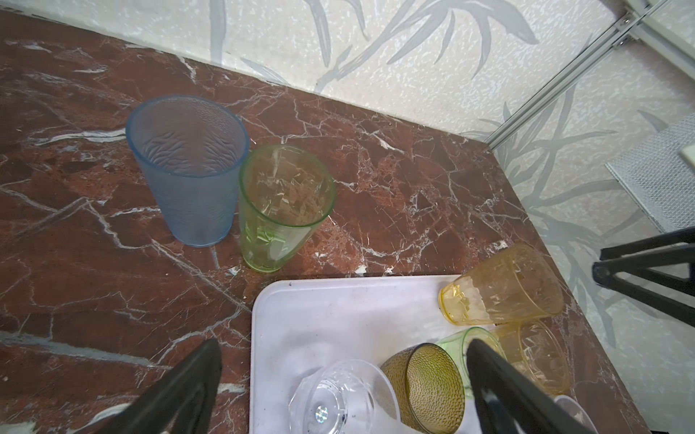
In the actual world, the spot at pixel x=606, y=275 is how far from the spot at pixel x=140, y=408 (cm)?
32.7
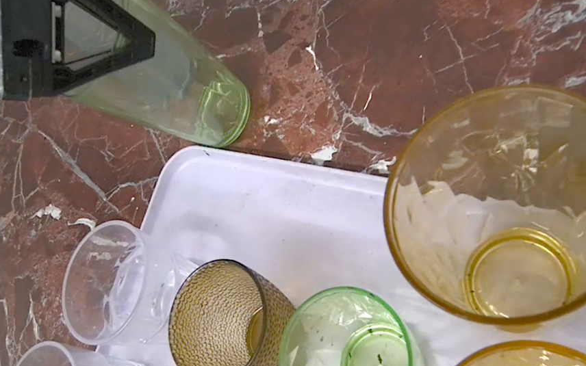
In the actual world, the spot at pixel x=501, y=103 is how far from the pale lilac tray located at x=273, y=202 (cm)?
22.6
